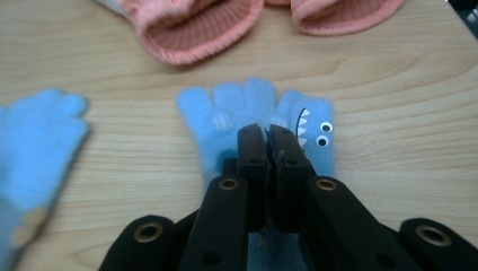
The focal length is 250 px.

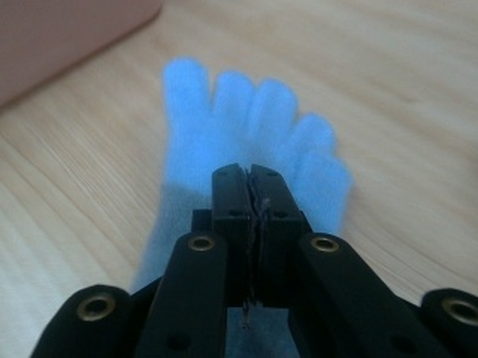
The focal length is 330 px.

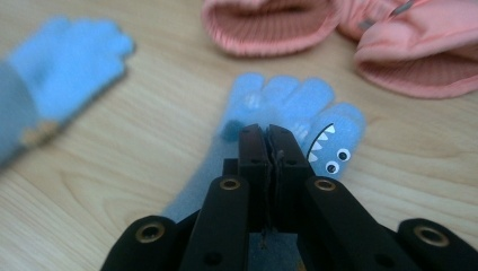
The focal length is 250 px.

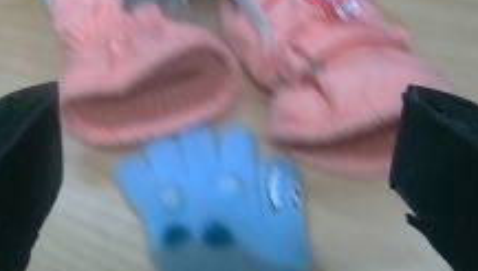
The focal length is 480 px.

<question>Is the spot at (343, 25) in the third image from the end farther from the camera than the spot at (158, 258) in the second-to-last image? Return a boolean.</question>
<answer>true</answer>
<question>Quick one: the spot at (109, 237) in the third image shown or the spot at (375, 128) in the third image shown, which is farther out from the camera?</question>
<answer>spot at (375, 128) in the third image shown</answer>
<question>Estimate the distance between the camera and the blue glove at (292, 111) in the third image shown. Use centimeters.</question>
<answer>11.7</answer>
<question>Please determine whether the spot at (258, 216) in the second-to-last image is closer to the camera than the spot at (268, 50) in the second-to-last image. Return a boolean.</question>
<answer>true</answer>
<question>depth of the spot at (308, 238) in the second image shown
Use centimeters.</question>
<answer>7.4</answer>
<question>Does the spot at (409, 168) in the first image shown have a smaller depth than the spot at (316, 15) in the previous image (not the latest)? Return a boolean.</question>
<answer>true</answer>
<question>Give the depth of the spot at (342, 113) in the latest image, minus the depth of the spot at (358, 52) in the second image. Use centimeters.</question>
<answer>3.2</answer>
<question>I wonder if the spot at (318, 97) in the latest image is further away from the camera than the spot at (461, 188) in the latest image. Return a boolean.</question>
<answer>true</answer>
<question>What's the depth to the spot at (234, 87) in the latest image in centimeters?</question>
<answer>25.7</answer>
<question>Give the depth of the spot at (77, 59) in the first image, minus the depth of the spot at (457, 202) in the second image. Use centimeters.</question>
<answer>6.5</answer>
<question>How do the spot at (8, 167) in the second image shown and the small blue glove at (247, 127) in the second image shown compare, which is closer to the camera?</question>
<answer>small blue glove at (247, 127) in the second image shown</answer>
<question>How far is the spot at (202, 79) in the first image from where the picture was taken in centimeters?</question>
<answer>17.7</answer>
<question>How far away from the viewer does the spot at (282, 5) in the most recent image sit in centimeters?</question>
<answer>26.3</answer>
